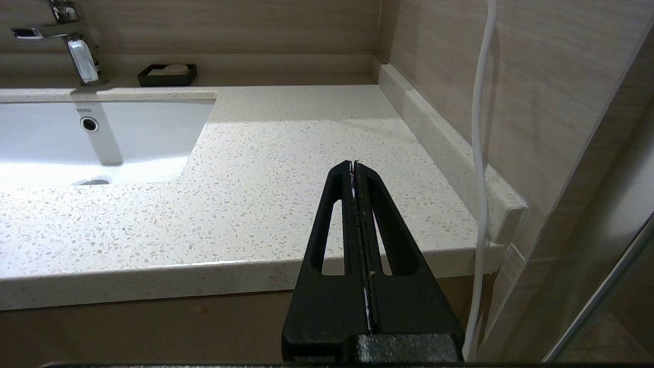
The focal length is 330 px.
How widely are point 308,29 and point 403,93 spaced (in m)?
0.286

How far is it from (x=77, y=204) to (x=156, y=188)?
0.074 m

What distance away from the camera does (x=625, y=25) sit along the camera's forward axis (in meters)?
0.192

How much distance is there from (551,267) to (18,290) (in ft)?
1.466

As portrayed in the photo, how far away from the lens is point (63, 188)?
354 millimetres

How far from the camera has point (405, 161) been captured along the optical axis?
41.8 cm

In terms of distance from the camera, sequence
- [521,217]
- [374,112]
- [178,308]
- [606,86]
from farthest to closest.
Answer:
[374,112] → [178,308] → [521,217] → [606,86]

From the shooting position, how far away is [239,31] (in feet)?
2.206

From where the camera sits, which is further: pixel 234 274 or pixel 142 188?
pixel 142 188

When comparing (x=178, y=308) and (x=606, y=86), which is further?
(x=178, y=308)

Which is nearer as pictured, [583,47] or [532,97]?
[583,47]

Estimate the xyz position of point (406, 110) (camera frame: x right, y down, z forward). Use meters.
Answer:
(0.122, -0.115, 0.508)

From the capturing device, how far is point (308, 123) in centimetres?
50.6

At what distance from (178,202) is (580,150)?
35.1cm

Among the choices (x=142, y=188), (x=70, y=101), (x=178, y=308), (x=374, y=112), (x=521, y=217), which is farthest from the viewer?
(x=70, y=101)

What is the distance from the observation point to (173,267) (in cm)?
27.0

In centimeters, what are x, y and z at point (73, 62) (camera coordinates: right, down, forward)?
(-47.3, -22.9, 60.9)

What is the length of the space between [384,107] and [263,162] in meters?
0.263

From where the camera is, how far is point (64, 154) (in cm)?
66.3

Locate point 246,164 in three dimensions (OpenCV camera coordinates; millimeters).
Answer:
(-100, -25, 404)

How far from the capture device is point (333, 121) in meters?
0.516

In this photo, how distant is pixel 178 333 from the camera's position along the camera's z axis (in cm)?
33.5

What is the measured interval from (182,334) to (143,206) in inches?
5.39
